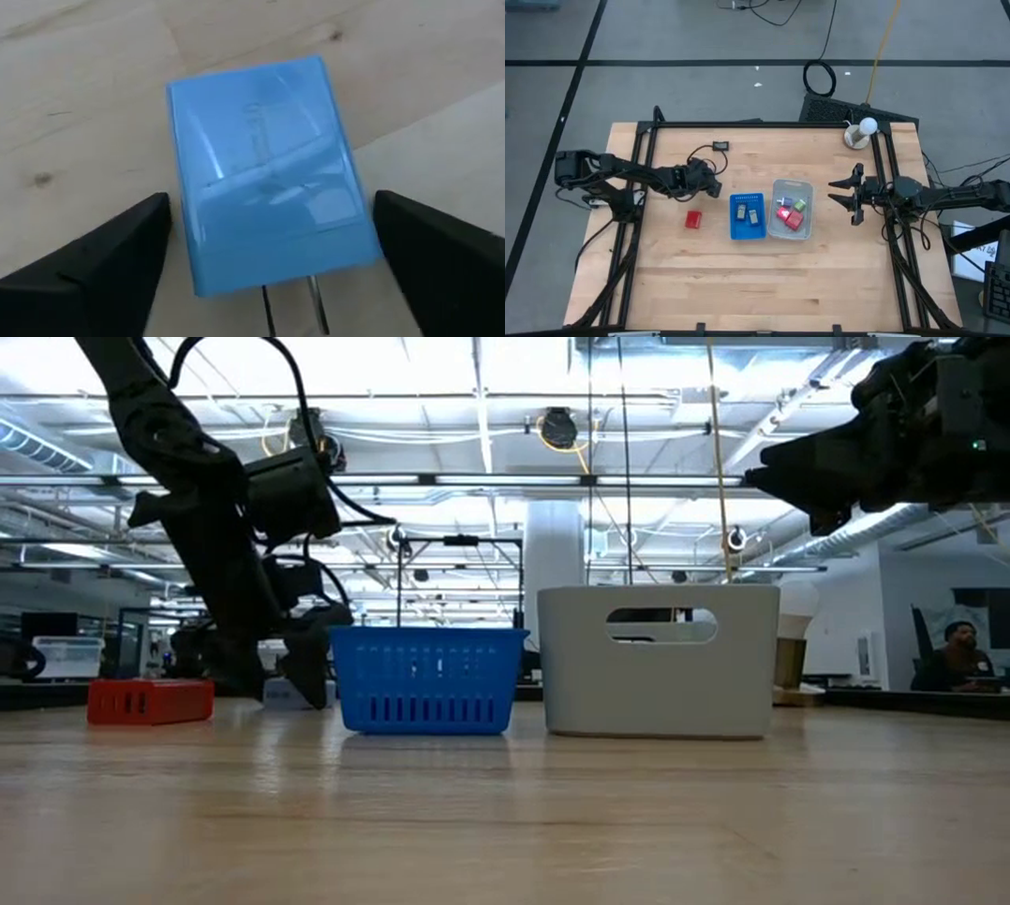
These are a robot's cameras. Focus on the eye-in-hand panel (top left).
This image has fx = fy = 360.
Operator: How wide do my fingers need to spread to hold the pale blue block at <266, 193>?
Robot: about 4.2 centimetres
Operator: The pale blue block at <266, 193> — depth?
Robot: about 8.4 centimetres
